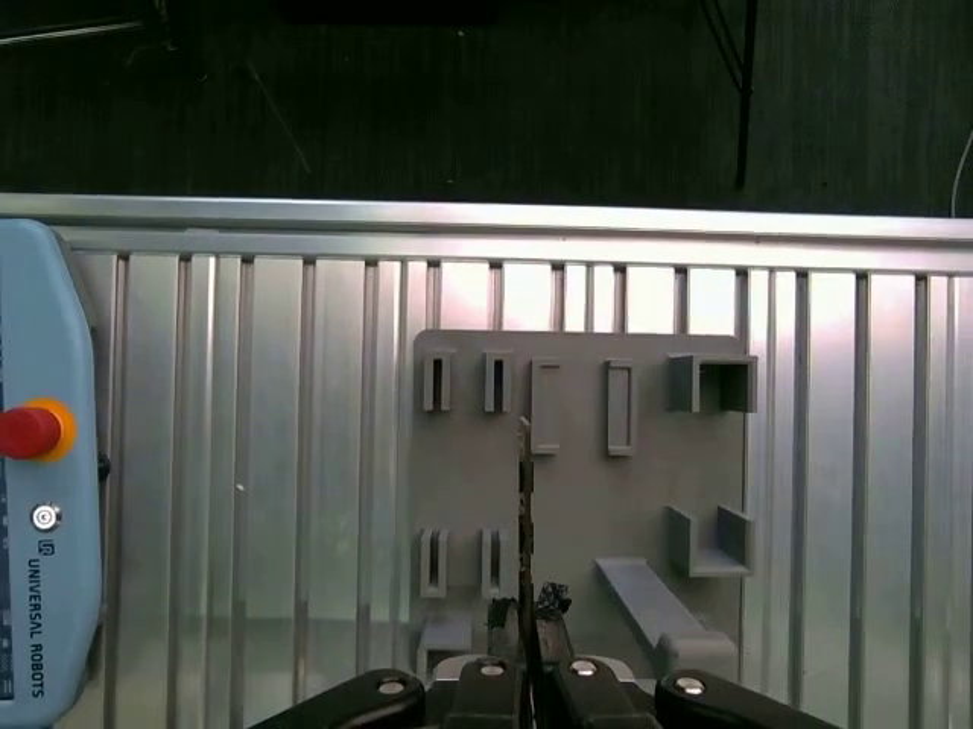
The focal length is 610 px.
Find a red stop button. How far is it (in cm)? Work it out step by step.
Position in the image: (32, 433)
Edges: (31, 407), (31, 457)
Span in pixels = 457 - 407 = 50 px
Physical span ≈ 2.7 cm
Depth = focal length × physical span / span in pixels = 610 × 2.7 / 50 = 32.9 cm
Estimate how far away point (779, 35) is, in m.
1.212
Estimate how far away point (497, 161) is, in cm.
117.2
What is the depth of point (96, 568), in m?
0.344
